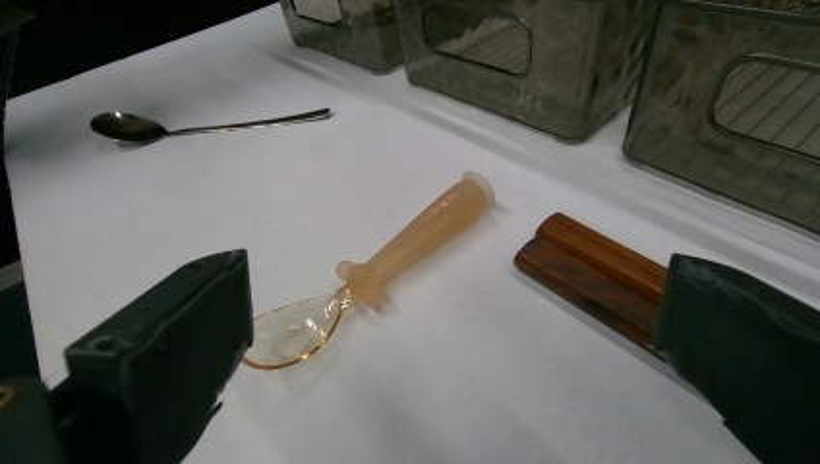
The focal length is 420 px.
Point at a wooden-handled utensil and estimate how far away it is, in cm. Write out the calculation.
Position in the image: (590, 271)
Opposite edges: (581, 309), (620, 246)
Apparent span = sqrt((620 - 581)^2 + (309 - 246)^2) = 74 px
True span: about 2.9 cm
Depth = focal length * true span / apparent span = 420 * 2.9 / 74 = 16.5 cm
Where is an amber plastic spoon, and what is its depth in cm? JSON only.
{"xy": [385, 271], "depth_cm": 18.2}
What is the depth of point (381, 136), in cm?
26.7
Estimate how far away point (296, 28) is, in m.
0.393
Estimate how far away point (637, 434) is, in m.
0.125
